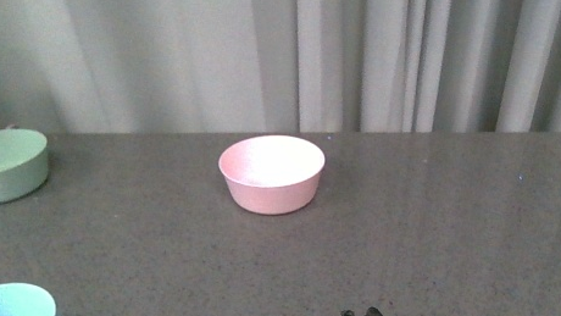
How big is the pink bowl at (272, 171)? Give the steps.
Real span ≈ 11.2 cm
Edges: (223, 175), (320, 175)
Span in pixels = 320 - 223 = 97 px
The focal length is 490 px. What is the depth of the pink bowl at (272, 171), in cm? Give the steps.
Distance = focal length · real span / span in pixels = 490 · 11.2 / 97 = 56.6 cm
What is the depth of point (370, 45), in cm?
63.8
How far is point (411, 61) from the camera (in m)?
0.640
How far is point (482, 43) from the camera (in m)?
0.646
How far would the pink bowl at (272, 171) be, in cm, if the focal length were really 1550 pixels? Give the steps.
Distance = focal length · real span / span in pixels = 1550 · 11.2 / 97 = 179.0 cm
